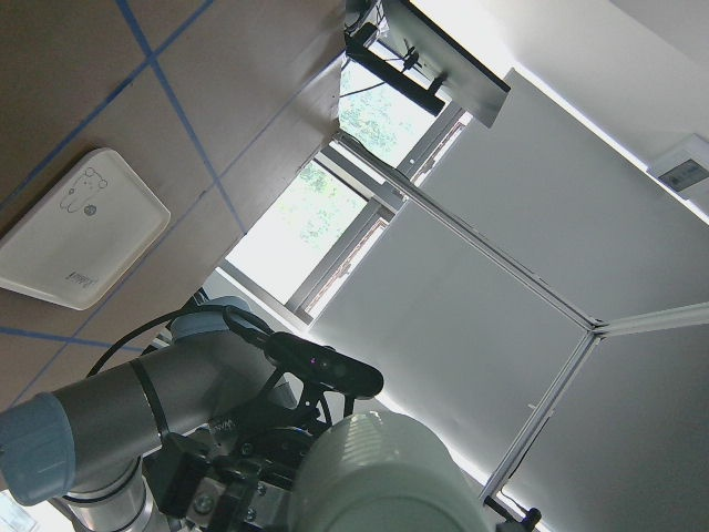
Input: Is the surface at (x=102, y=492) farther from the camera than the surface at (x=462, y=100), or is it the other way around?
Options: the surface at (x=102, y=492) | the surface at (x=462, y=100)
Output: the surface at (x=462, y=100)
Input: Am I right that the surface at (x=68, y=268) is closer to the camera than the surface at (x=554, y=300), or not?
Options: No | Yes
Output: Yes
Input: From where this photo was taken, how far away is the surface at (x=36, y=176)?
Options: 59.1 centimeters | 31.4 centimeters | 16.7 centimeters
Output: 59.1 centimeters
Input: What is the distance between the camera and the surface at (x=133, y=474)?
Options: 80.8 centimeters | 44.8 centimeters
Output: 44.8 centimeters
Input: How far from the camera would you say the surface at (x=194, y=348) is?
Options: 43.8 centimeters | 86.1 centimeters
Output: 43.8 centimeters
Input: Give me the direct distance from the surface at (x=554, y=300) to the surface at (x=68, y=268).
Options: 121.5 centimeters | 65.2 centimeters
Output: 121.5 centimeters
